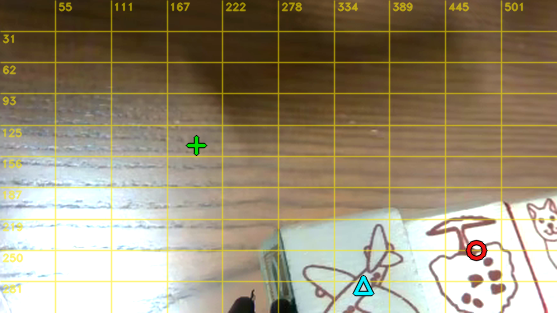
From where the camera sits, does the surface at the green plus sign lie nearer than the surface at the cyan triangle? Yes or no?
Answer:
no
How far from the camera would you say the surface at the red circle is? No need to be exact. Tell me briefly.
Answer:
Looks like 10 centimeters.
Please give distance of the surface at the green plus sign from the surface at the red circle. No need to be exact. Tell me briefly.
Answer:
Roughly 10 centimeters.
